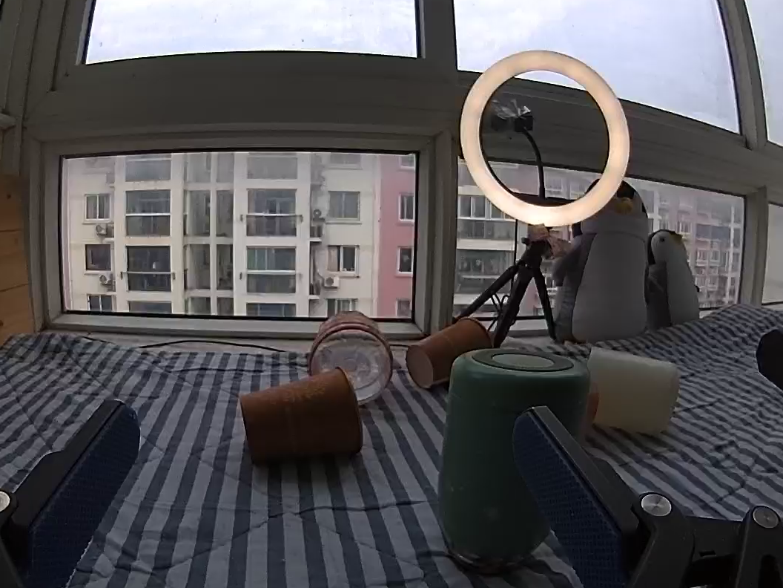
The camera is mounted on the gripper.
When the brown paper cup at pixel column 306, row 418 is pulled away from the green cup at pixel column 491, row 518, which side of the brown paper cup at pixel column 306, row 418 goes first, right or left?
left
Told to pick the object farther right in the photo, which should the robot choose: the green cup at pixel column 491, row 518 or the brown paper cup at pixel column 306, row 418?
the green cup
Is `depth(the green cup at pixel column 491, row 518) - depth(the brown paper cup at pixel column 306, row 418)` positive or negative?
negative
A helper must lay a rope straight from the camera to one object. Which requires the shortest rope, the brown paper cup at pixel column 306, row 418 or the green cup at pixel column 491, row 518?
the green cup
